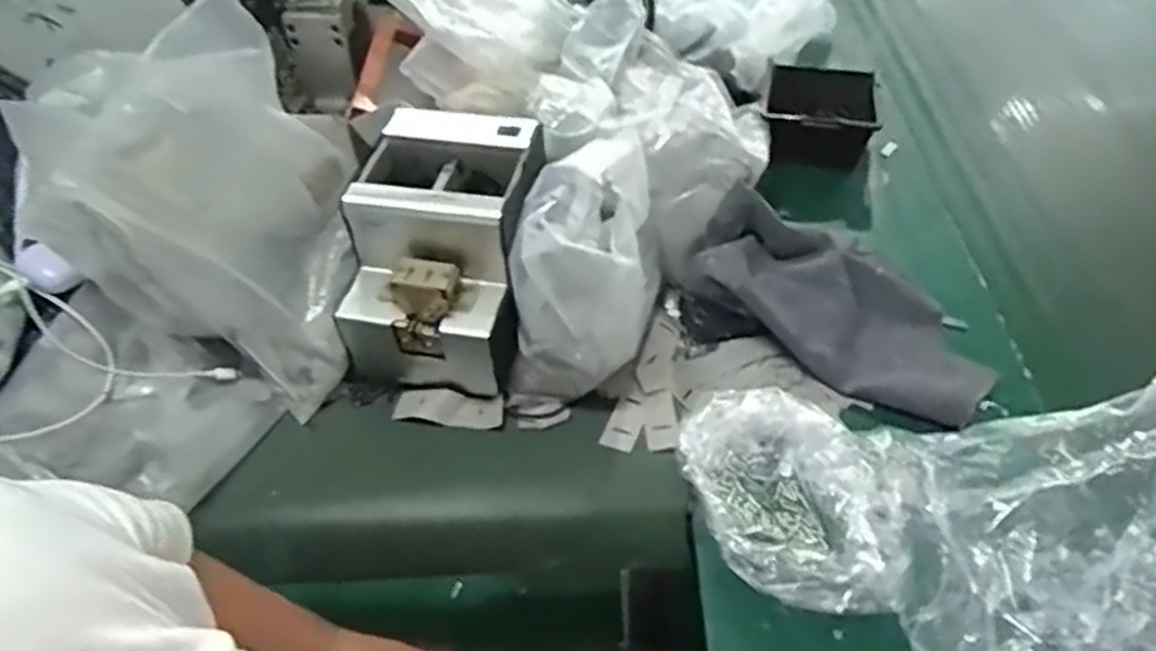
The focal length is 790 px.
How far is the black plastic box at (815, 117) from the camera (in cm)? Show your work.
Endpoints: (764, 117), (877, 117)
True size ≈ 11.8 cm
Size in pixels = 877 - 764 = 113 px
Depth = focal length · true size / size in pixels = 790 · 11.8 / 113 = 82.5 cm
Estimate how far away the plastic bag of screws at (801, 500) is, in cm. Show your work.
Endpoints: (788, 393), (788, 605)
True size ≈ 14.8 cm
Size in pixels = 605 - 393 = 212 px
Depth = focal length · true size / size in pixels = 790 · 14.8 / 212 = 55.2 cm
